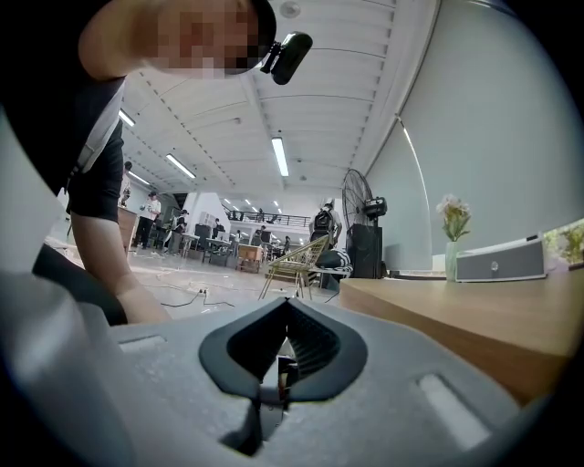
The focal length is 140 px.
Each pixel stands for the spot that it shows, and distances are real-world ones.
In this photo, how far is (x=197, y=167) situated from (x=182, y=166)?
385mm

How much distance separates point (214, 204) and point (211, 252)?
1.397m

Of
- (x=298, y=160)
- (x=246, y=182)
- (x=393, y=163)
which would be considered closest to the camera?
(x=393, y=163)

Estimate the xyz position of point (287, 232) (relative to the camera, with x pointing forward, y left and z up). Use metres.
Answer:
(3.988, 0.086, 0.009)

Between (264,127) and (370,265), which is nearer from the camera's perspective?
(370,265)

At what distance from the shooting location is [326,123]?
1.900 m

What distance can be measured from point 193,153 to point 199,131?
67.4 centimetres

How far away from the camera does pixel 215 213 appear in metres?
3.582

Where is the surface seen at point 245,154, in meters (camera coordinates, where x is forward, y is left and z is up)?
(2.585, 0.936, 1.625)

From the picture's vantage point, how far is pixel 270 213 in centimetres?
423.8

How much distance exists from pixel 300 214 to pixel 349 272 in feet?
9.566

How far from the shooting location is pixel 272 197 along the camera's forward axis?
3899 millimetres

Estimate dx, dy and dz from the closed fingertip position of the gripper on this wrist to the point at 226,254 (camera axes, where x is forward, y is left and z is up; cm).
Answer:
(312.4, 158.4, -50.7)

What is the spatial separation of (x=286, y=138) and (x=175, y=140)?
7.564ft

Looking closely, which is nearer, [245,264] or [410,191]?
[410,191]

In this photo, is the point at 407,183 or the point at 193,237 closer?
the point at 407,183

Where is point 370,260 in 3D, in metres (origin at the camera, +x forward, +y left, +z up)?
(1.216, -0.765, -0.271)

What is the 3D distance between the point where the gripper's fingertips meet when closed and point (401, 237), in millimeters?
1819

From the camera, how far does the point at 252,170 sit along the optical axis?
302.4 cm

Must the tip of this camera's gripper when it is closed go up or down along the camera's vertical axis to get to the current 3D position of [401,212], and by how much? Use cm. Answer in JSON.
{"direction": "up", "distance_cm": 28.3}

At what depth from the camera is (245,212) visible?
13.515ft

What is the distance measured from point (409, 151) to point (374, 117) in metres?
0.830

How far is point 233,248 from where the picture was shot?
3.382 metres

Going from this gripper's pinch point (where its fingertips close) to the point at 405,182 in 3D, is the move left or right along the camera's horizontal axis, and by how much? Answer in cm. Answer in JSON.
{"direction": "right", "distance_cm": 129.6}

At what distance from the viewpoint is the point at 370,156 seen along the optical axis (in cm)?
197.5

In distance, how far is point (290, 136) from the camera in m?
2.192

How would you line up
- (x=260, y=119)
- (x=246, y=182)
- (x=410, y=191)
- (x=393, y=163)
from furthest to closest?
(x=246, y=182) > (x=260, y=119) > (x=393, y=163) > (x=410, y=191)
